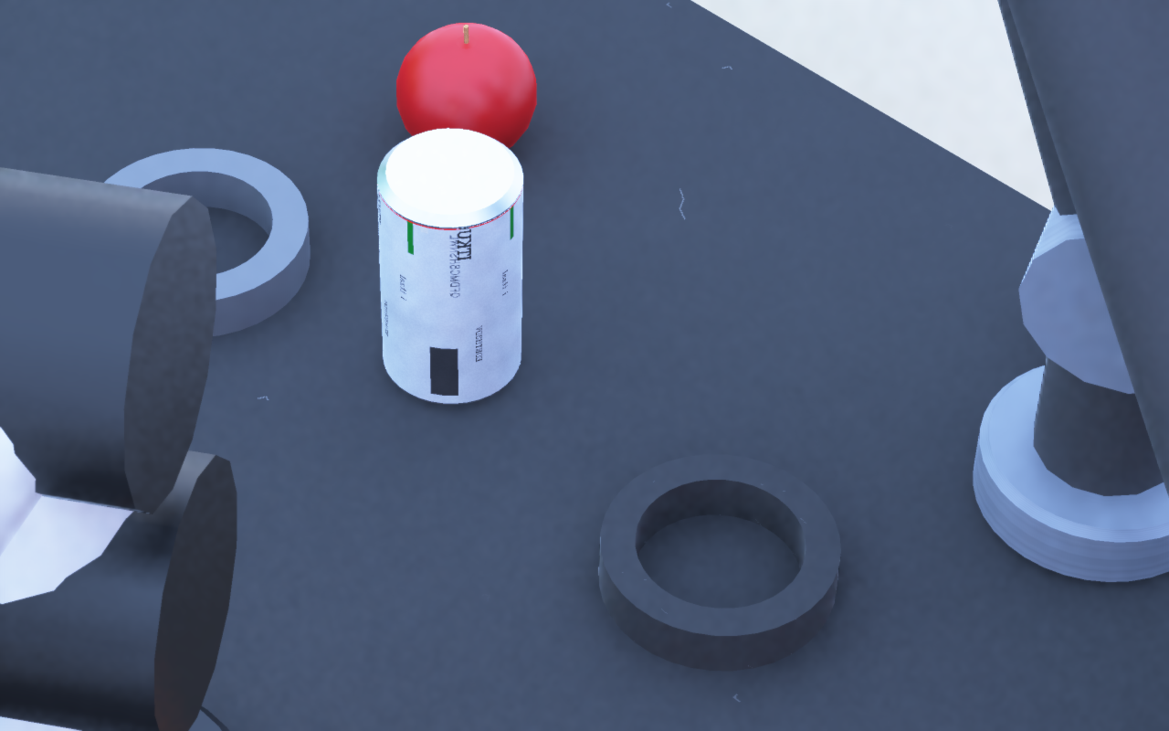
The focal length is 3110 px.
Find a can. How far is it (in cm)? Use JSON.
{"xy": [450, 265], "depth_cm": 139.9}
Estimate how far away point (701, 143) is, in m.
1.604
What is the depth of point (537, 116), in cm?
161.6
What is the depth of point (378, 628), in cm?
137.2
